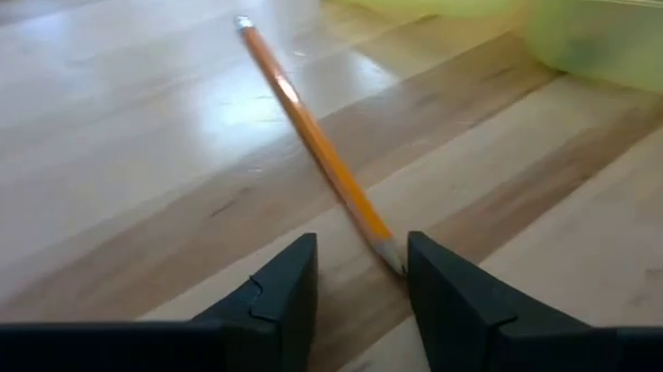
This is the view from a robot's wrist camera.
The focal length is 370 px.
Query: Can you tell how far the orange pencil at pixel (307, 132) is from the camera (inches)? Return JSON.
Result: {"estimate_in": 5.2}
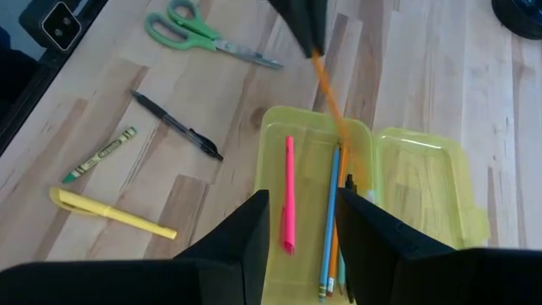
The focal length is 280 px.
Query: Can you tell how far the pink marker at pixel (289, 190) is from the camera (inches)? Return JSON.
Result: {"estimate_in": 12.6}
